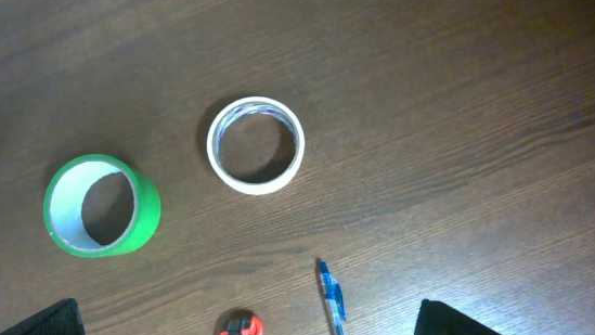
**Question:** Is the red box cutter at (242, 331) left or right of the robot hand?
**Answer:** Left.

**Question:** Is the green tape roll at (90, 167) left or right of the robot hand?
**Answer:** Left.

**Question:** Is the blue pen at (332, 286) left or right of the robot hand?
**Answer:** Right.

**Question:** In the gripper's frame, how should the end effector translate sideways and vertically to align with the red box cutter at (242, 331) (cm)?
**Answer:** It's 1.0 centimetres left and 17.7 centimetres down.

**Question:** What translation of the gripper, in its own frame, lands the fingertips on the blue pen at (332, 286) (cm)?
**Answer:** Go 7.1 centimetres right, 14.3 centimetres down and 18.3 centimetres forward.

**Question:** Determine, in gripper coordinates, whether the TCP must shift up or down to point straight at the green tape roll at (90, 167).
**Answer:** It's down.

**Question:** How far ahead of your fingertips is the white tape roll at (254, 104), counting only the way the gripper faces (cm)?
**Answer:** The white tape roll at (254, 104): 27.0 centimetres.

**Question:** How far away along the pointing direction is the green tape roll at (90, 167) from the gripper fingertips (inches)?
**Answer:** About 9.0 inches along the axis.

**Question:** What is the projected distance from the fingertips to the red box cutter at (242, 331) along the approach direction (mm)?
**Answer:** Close to 162 millimetres.

